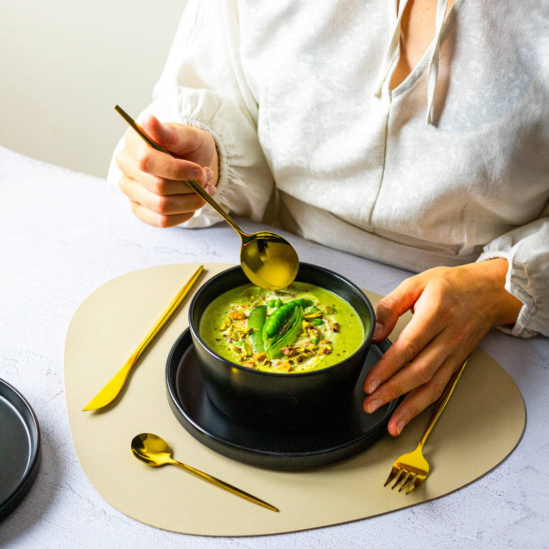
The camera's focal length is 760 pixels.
Quick check: width of the black saucer plate at column 263, row 441? -> 0.185 meters
Find the true width of the black ceramic bowl at column 281, row 388. -> 0.142 meters
Estimate the camera's range to the black ceramic bowl at column 281, row 388. -> 0.611 meters
In terms of depth, which comes first from the camera: the gold butter knife or the black saucer plate at column 263, row 441? -> The black saucer plate
